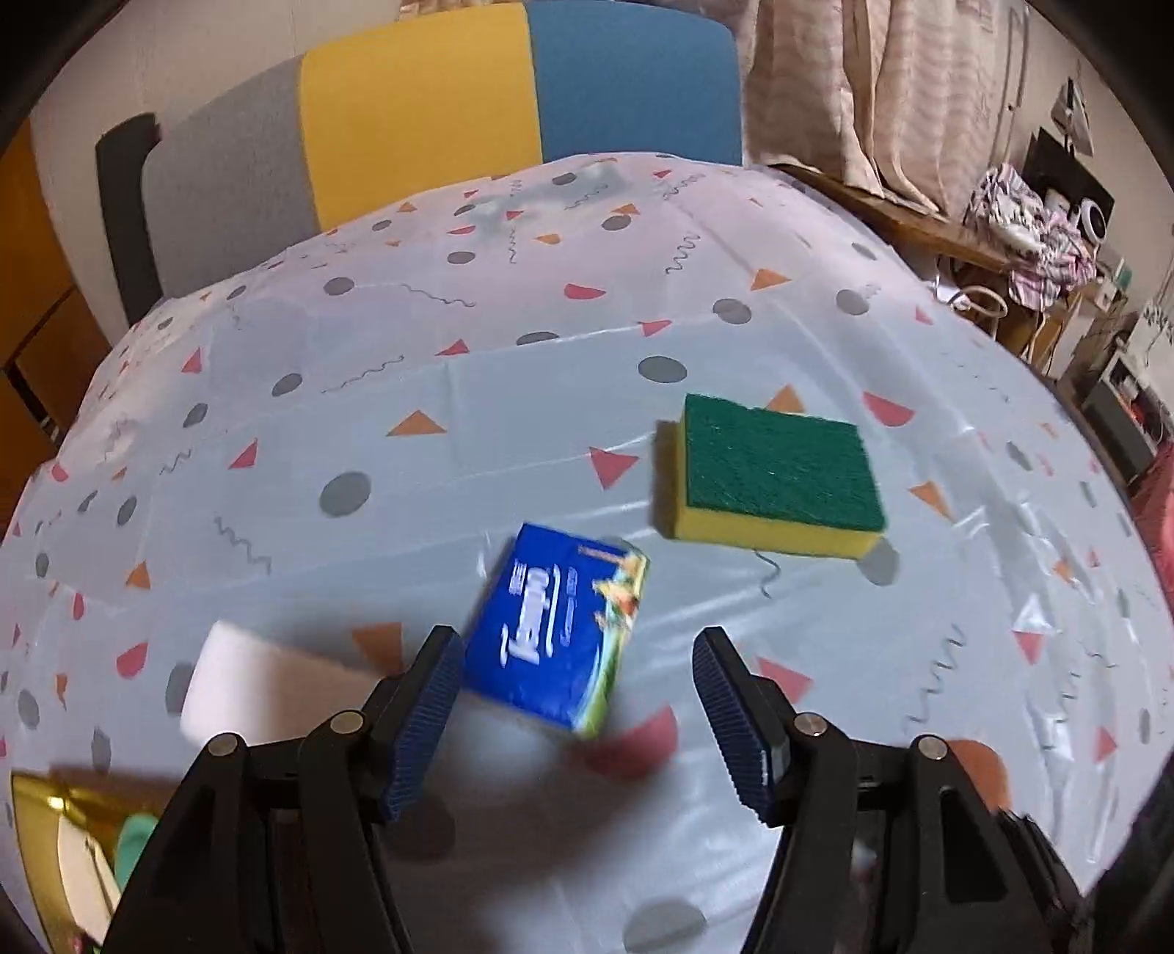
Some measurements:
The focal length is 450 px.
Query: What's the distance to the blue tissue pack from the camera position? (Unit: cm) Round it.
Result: about 15 cm
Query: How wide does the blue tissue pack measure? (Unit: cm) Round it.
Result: about 5 cm
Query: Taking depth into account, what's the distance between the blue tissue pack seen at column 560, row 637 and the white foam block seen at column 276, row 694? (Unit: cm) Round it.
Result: about 11 cm
